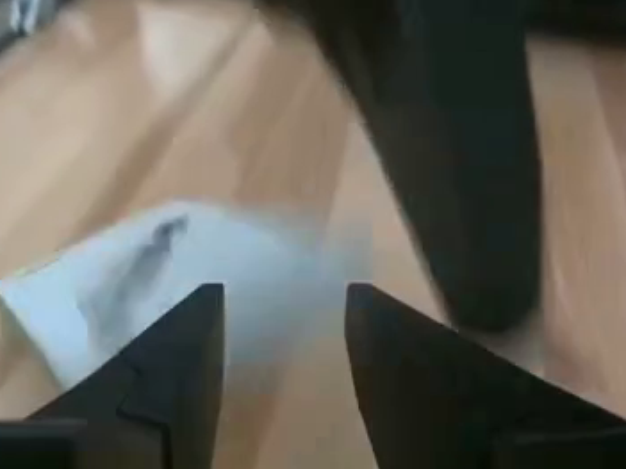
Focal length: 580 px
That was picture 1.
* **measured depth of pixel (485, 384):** 7.2 centimetres
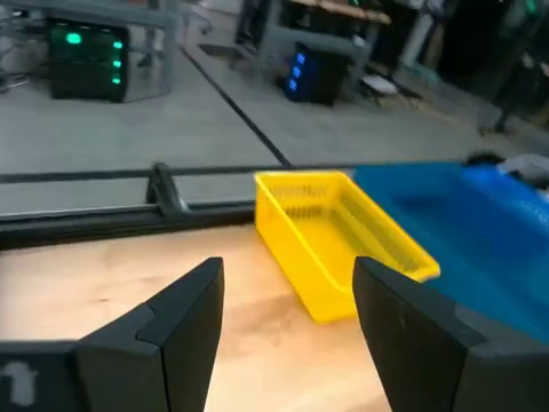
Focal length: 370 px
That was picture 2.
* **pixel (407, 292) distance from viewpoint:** 8.1 centimetres
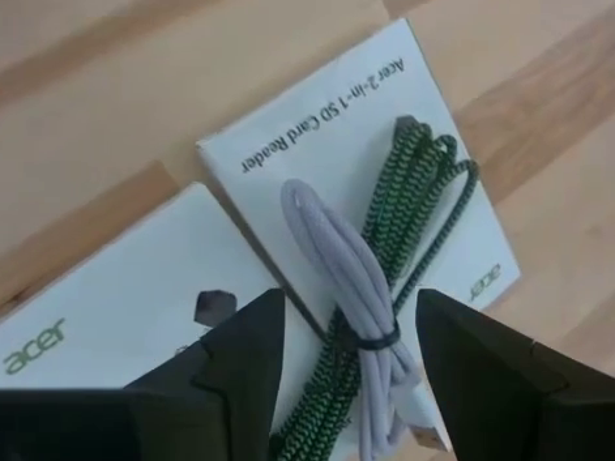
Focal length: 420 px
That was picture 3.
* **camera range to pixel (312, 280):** 14.5 centimetres
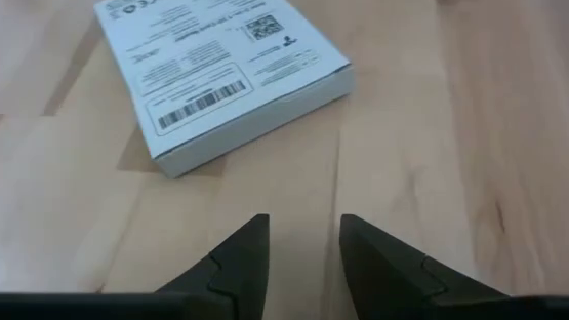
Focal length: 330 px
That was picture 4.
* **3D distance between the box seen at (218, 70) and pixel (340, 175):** 6.3 centimetres
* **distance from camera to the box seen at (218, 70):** 13.3 centimetres
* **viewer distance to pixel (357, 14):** 17.0 centimetres
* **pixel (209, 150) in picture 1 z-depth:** 28.5 centimetres
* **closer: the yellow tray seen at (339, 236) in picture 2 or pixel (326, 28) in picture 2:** the yellow tray seen at (339, 236) in picture 2
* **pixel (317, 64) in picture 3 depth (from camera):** 15.2 centimetres
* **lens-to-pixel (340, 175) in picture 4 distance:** 12.1 centimetres
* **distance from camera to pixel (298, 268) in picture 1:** 23.0 centimetres
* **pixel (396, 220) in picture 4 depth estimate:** 11.2 centimetres
